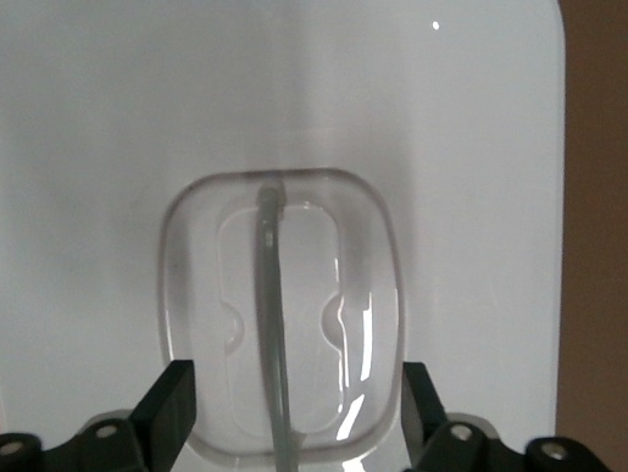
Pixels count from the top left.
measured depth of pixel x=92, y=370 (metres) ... 0.192
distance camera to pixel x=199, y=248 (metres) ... 0.185
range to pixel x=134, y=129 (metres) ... 0.174
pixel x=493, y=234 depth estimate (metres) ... 0.185
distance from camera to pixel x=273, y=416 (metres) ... 0.200
